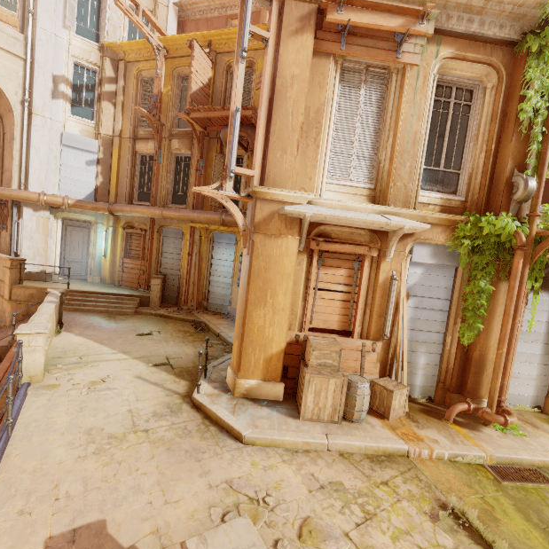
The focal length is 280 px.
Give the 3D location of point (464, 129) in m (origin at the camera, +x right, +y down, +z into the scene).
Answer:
(4.60, -3.52, 6.87)

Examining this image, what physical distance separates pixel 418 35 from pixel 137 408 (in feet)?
32.1

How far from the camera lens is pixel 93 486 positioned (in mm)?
3802

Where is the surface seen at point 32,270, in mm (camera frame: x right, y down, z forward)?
(-11911, -179, 14032)

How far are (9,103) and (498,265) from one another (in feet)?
65.7

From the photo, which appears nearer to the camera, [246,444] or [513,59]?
[246,444]

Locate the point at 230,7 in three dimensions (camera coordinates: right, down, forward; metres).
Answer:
(-2.39, -14.43, 15.46)

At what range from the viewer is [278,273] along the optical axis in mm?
6137

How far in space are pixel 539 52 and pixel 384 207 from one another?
4394 millimetres

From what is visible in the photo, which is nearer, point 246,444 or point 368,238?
point 246,444

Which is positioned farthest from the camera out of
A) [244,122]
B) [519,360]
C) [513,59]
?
[244,122]

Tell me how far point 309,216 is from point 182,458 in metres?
4.75

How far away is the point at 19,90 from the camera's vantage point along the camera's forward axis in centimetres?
1337

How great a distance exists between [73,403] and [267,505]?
431cm

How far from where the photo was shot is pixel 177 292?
1474cm

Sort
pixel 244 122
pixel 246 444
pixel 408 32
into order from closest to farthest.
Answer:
1. pixel 246 444
2. pixel 408 32
3. pixel 244 122

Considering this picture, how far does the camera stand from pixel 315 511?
381 centimetres

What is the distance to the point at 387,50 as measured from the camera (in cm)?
616

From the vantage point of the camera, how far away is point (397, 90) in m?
6.39

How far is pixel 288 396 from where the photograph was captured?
257 inches

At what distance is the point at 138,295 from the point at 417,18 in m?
13.7

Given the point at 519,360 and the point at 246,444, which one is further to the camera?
the point at 519,360

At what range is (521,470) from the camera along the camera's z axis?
5.08 meters
